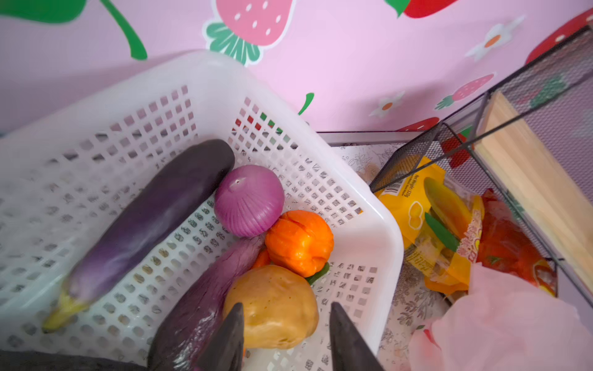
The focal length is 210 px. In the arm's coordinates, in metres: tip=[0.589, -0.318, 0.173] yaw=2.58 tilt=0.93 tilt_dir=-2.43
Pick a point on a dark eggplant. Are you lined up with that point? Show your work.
Dark eggplant: pixel (153, 218)
Where the gripper would land if it went straight down: (252, 305)
Error right in the image ~ -0.080 m
Error up in the image ~ 0.062 m
Image right, in the arm's axes = (cos(yaw), sin(yaw)) = (cos(2.58), sin(2.58)) = (-0.846, 0.533)
Image up, in the arm's axes = (-sin(yaw), cos(yaw)) = (-0.533, -0.846)
Move = error right * image right + error up * image up = -0.080 * (-0.846, 0.533) + 0.062 * (-0.533, -0.846) = (0.035, -0.095) m
Goal = tip + move = (0.589, -0.318) + (0.035, -0.095) = (0.624, -0.413) m
Length of the move = sqrt(0.035**2 + (-0.095)**2) = 0.101 m
Lined up (within 0.02 m)? 0.101 >= 0.02, so no
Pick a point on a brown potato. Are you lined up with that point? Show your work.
Brown potato: pixel (275, 289)
Where the gripper would land if it went straight down: (252, 305)
Error right in the image ~ 0.017 m
Error up in the image ~ 0.010 m
Image right, in the arm's axes = (cos(yaw), sin(yaw)) = (cos(2.58), sin(2.58)) = (-0.846, 0.533)
Image up, in the arm's axes = (-sin(yaw), cos(yaw)) = (-0.533, -0.846)
Move = error right * image right + error up * image up = 0.017 * (-0.846, 0.533) + 0.010 * (-0.533, -0.846) = (-0.020, 0.001) m
Goal = tip + move = (0.589, -0.318) + (-0.020, 0.001) = (0.569, -0.317) m
Length of the move = sqrt((-0.020)**2 + 0.001**2) = 0.02002 m
Lined up (within 0.02 m)? 0.02002 >= 0.02, so no
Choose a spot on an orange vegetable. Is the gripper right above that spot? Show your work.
Orange vegetable: pixel (300, 242)
Where the gripper would land if it went straight down: (252, 305)
Error right in the image ~ 0.043 m
Error up in the image ~ 0.047 m
Image right, in the arm's axes = (cos(yaw), sin(yaw)) = (cos(2.58), sin(2.58)) = (-0.846, 0.533)
Image up, in the arm's axes = (-sin(yaw), cos(yaw)) = (-0.533, -0.846)
Move = error right * image right + error up * image up = 0.043 * (-0.846, 0.533) + 0.047 * (-0.533, -0.846) = (-0.061, -0.017) m
Goal = tip + move = (0.589, -0.318) + (-0.061, -0.017) = (0.528, -0.335) m
Length of the move = sqrt((-0.061)**2 + (-0.017)**2) = 0.063 m
Lined up (within 0.02 m)? 0.063 >= 0.02, so no
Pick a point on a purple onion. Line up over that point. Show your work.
Purple onion: pixel (249, 200)
Where the gripper would land if it went straight down: (252, 305)
Error right in the image ~ -0.004 m
Error up in the image ~ 0.081 m
Image right, in the arm's axes = (cos(yaw), sin(yaw)) = (cos(2.58), sin(2.58)) = (-0.846, 0.533)
Image up, in the arm's axes = (-sin(yaw), cos(yaw)) = (-0.533, -0.846)
Move = error right * image right + error up * image up = -0.004 * (-0.846, 0.533) + 0.081 * (-0.533, -0.846) = (-0.040, -0.071) m
Goal = tip + move = (0.589, -0.318) + (-0.040, -0.071) = (0.549, -0.389) m
Length of the move = sqrt((-0.040)**2 + (-0.071)**2) = 0.081 m
Lined up before moving (within 0.02 m)? 0.081 >= 0.02, so no
